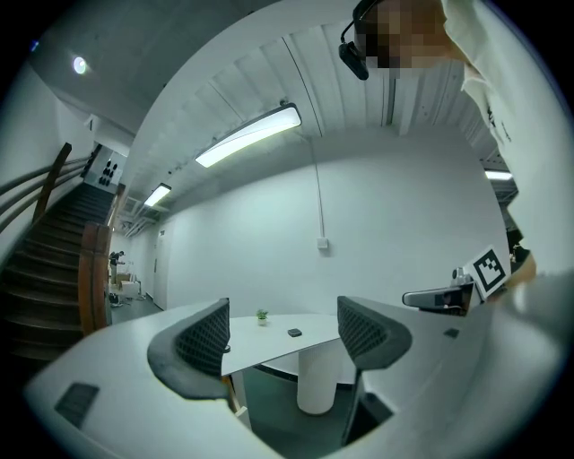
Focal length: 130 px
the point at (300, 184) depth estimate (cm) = 139.6
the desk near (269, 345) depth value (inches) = 22.1
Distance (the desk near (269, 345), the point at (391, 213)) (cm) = 127.9
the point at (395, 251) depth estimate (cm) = 89.0
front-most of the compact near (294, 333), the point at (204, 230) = compact near (294, 333)
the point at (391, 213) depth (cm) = 96.3
